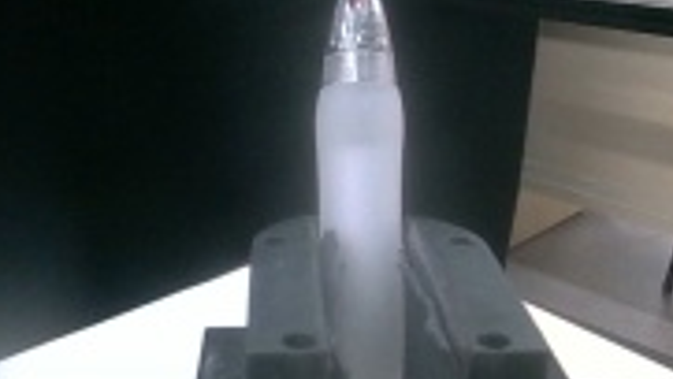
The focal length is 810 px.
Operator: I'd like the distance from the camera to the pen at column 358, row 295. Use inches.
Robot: Maybe 3.6 in.
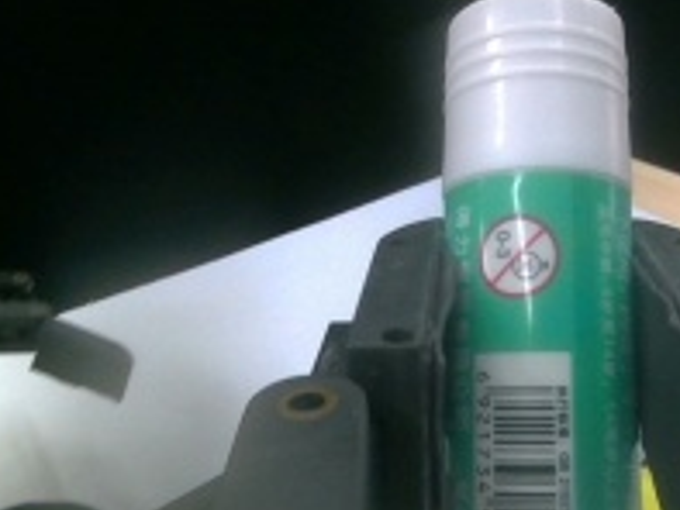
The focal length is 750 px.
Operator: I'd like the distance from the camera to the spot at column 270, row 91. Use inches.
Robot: Maybe 37.3 in.
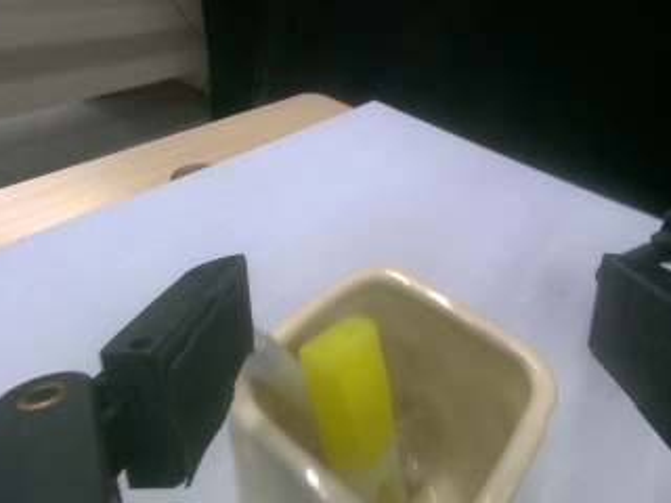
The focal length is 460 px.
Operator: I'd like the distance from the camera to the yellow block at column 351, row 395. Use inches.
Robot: Maybe 4.9 in.
